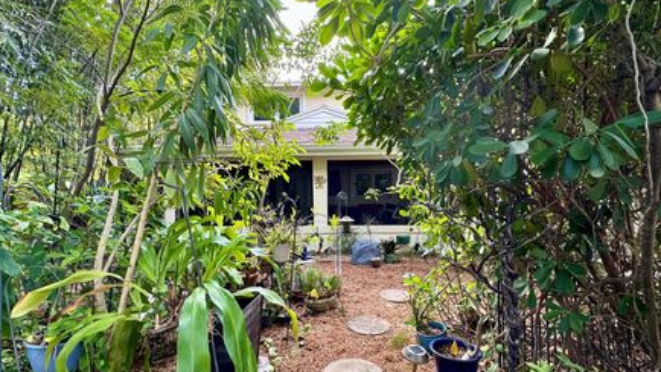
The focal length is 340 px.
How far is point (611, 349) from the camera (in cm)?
132.0
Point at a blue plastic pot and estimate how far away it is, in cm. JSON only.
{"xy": [51, 368], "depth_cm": 174.3}
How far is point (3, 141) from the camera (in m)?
2.187
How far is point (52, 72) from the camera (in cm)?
205.9
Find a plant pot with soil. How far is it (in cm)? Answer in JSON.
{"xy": [456, 362], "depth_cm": 196.6}
